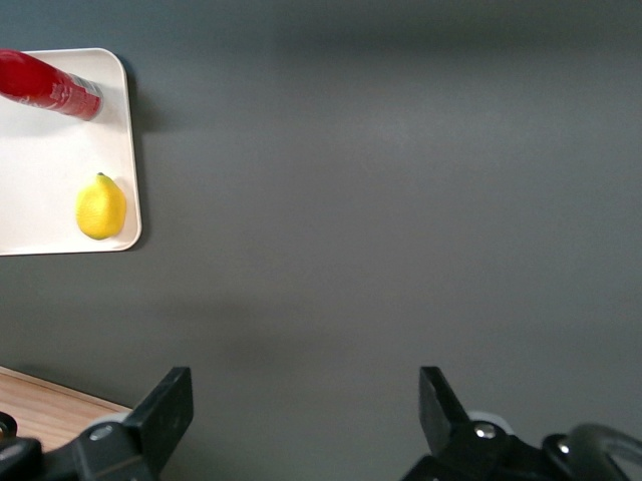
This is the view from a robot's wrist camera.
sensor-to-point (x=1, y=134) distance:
51.7 centimetres
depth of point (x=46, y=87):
40.9 centimetres
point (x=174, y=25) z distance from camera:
49.6 centimetres
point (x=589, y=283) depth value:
53.5 centimetres
